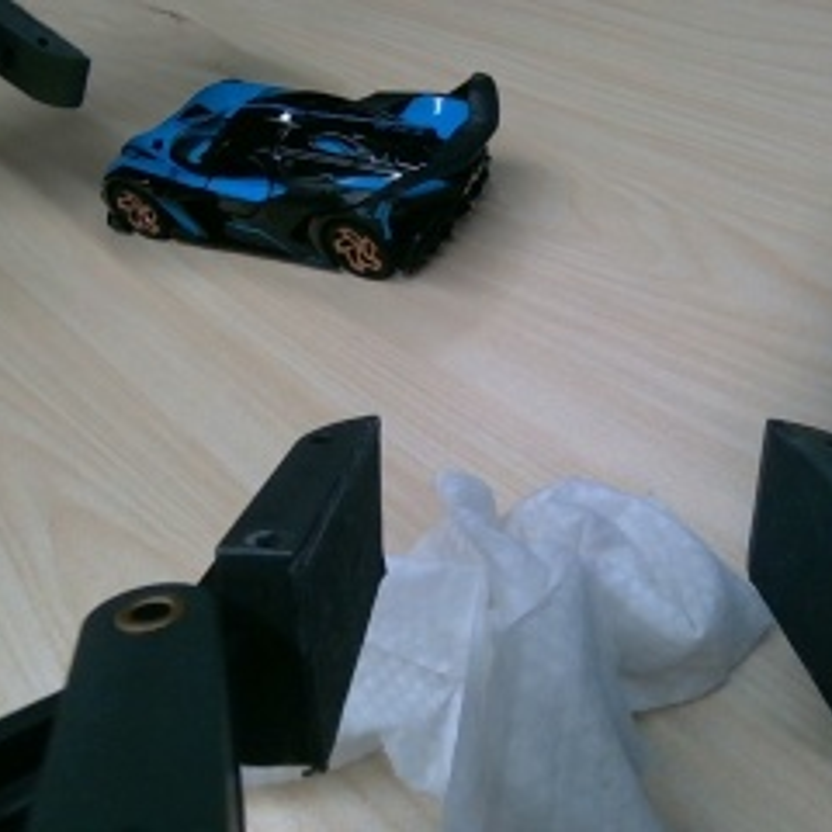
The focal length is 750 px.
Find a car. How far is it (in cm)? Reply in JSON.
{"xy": [324, 182], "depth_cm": 22.7}
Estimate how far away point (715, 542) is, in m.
0.163
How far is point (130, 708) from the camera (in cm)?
5.5
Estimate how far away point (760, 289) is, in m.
0.210
